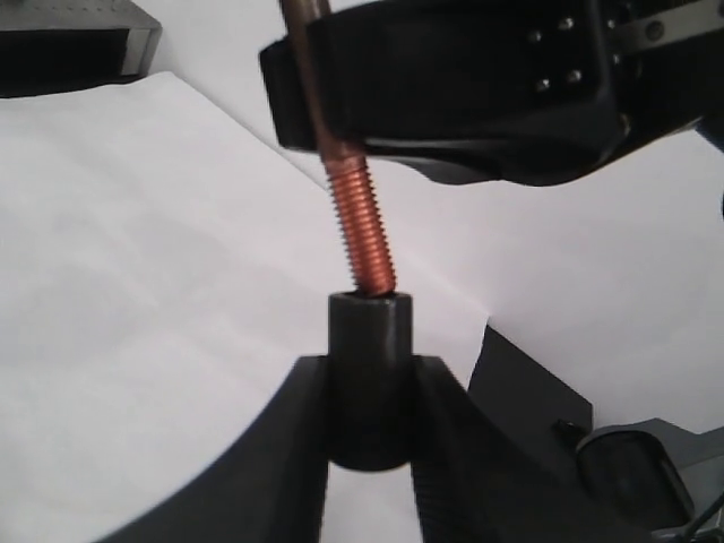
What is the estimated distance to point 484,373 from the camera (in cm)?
66.9

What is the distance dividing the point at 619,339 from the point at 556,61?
67.5 centimetres

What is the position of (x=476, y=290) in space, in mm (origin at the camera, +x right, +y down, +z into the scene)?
(154, 58, 757)

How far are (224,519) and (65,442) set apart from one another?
36.6cm

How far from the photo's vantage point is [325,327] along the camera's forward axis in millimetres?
577

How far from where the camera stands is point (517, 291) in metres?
0.734

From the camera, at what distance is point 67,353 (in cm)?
41.4

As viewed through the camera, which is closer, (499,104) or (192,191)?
(499,104)

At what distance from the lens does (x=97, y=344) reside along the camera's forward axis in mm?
431

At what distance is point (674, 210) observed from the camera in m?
0.622

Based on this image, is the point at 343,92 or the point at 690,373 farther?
the point at 690,373

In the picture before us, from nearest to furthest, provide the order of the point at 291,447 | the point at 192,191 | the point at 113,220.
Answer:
the point at 291,447
the point at 113,220
the point at 192,191

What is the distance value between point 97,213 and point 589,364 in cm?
60.9

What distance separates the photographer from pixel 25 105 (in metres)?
0.594

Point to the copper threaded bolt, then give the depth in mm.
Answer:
(359, 226), 110 mm

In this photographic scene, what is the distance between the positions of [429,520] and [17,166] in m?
0.557

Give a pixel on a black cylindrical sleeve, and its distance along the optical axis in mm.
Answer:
(369, 329), 108 mm

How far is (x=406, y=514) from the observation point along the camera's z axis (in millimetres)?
462

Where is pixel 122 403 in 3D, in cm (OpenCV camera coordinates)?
(-17.4, 11.3, 40.8)
